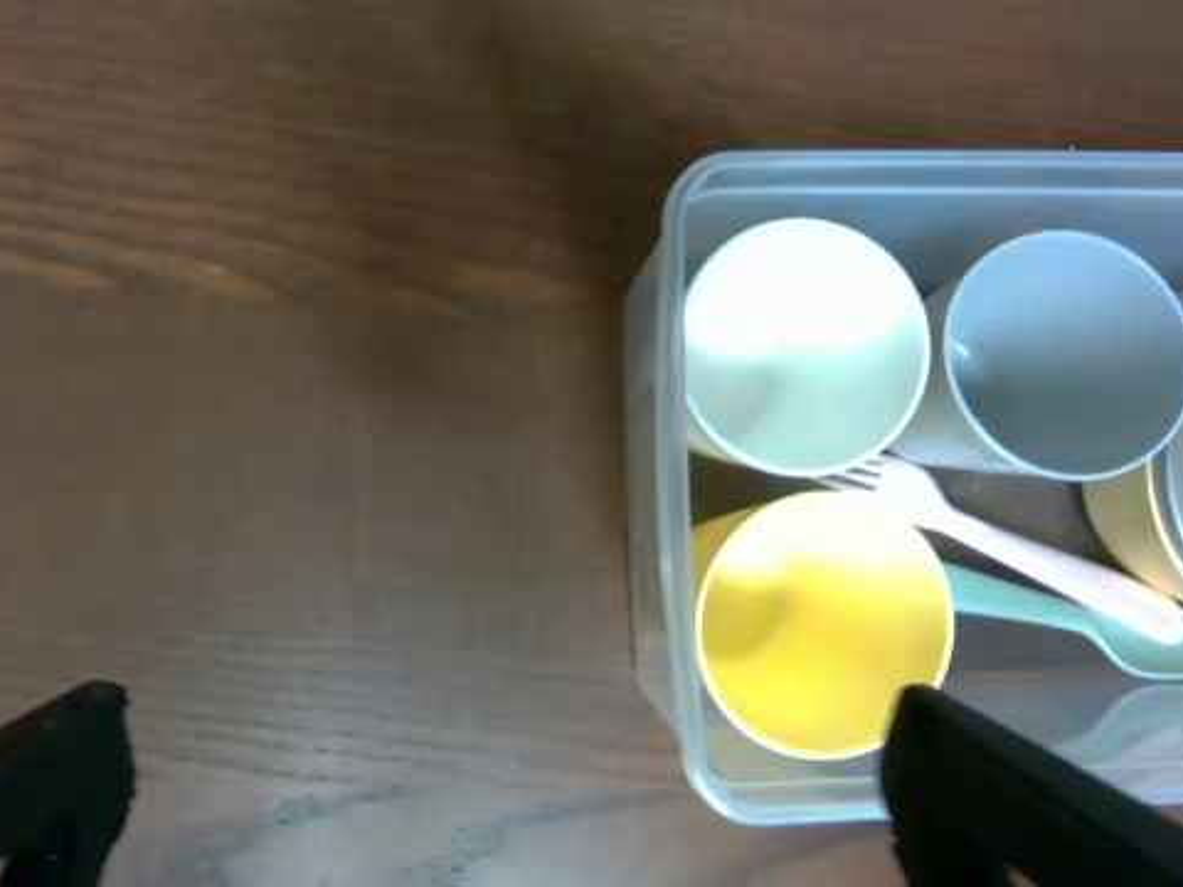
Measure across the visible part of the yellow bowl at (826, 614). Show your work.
Physical size ≈ 7.5 cm
Opposite edges: (821, 493), (827, 759)
Size in pixels = √((827 − 821)² + (759 − 493)²) = 266 px
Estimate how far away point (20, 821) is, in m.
0.076
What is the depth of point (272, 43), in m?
0.317
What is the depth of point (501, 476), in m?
0.313
